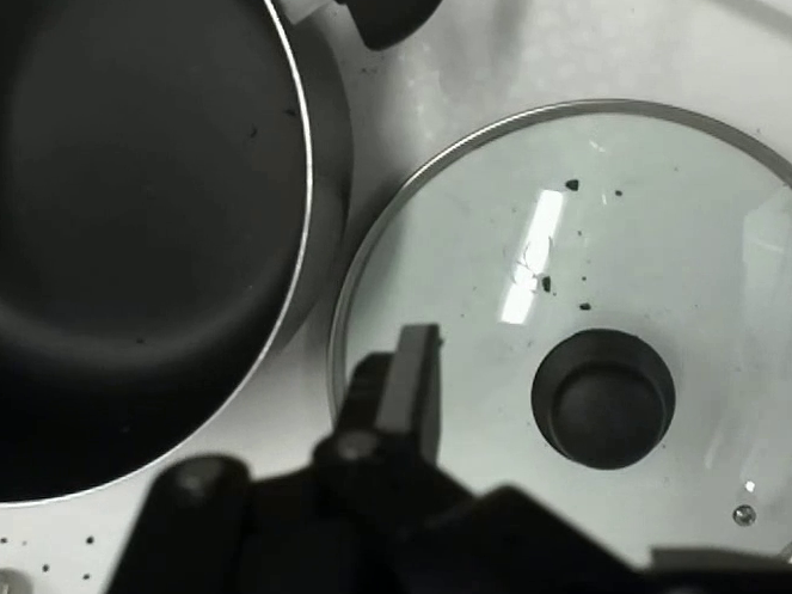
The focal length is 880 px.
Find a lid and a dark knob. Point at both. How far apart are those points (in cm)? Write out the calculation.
Lid: at (624, 258), depth ≈ 39.6 cm
Dark knob: at (602, 386), depth ≈ 37.1 cm
Offset across the image ≈ 5.6 cm
Depth offset = 39.6 - 37.1 = 2.5 cm
Total distance = sqrt(offset across the image^2 + depth offset^2) = sqrt(5.6^2 + 2.5^2) = 6.1 cm
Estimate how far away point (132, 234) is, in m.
0.419
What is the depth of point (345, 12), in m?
0.391
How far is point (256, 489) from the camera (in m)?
0.109
